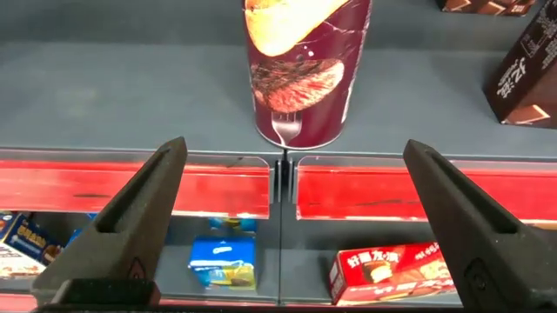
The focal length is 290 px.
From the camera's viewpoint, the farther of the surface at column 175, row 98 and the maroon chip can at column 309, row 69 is the surface at column 175, row 98.
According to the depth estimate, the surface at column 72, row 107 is 22.2 centimeters from the camera.
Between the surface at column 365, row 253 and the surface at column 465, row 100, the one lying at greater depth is the surface at column 365, row 253.
